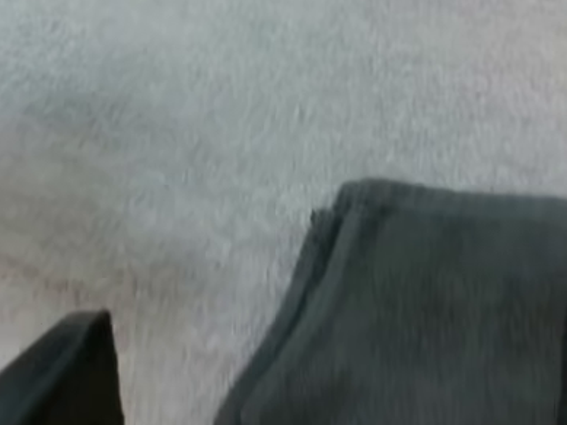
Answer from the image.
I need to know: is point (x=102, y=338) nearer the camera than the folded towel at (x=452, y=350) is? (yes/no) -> yes
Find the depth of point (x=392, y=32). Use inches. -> roughly 19.1 inches
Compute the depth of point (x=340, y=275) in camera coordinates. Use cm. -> roughly 42.4 centimetres
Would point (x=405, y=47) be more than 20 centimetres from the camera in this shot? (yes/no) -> yes
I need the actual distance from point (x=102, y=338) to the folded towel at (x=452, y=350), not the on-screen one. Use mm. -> roughly 295 millimetres
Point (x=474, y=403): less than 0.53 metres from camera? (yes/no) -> yes
